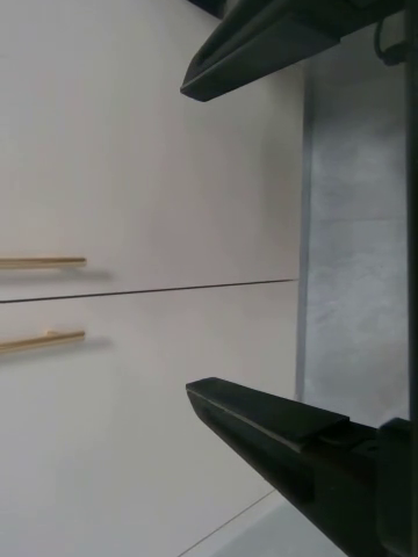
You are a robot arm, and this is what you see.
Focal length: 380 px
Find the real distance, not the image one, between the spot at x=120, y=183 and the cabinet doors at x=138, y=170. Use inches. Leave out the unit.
1.3
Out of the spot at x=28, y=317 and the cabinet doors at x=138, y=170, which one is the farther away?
cabinet doors at x=138, y=170
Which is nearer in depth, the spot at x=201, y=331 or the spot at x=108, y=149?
spot at x=108, y=149
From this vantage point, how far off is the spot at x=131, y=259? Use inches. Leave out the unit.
17.5
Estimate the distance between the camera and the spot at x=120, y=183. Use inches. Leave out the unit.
17.0
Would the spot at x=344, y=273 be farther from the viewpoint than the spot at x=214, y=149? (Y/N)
Y.
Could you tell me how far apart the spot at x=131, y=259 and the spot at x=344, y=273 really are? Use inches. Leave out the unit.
17.6
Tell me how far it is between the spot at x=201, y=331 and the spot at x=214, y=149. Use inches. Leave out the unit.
10.1
